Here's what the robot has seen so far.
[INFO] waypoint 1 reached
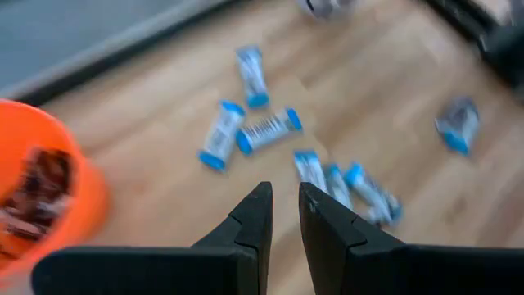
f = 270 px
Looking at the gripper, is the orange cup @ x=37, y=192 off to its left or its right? left
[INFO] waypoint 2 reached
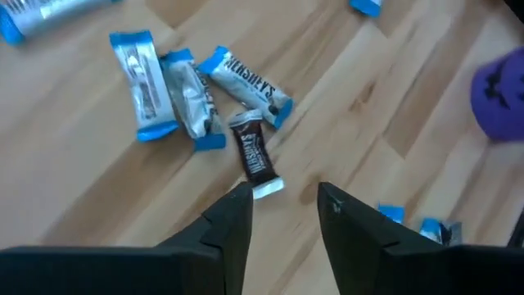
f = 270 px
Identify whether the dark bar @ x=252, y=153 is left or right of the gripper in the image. left
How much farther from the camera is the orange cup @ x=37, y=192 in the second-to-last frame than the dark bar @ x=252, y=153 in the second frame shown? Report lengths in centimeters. 4.1 cm
